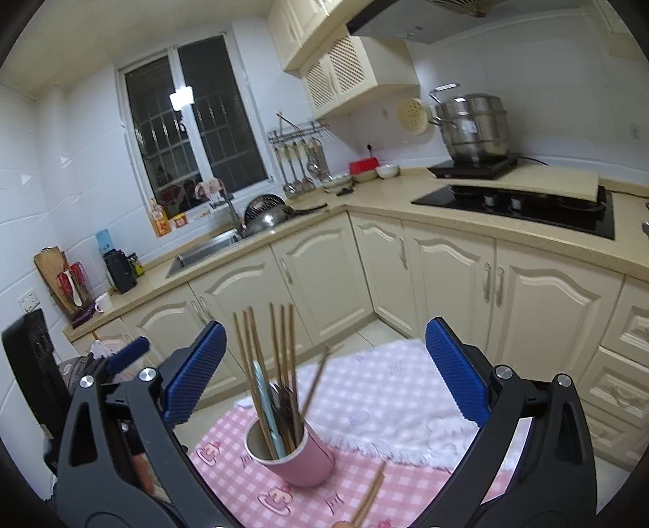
distance the spot at pixel <200, 114> and the spot at pixel <239, 118>
(in meters) Answer: 0.29 meters
How far does the camera sit from the spot at pixel <351, 180>? (in meters) Answer: 1.68 meters
Looking at this photo, is the spot at pixel <239, 118> farther from the camera than the spot at pixel <271, 399>? Write 1 for yes and 0 for no. Answer: 1
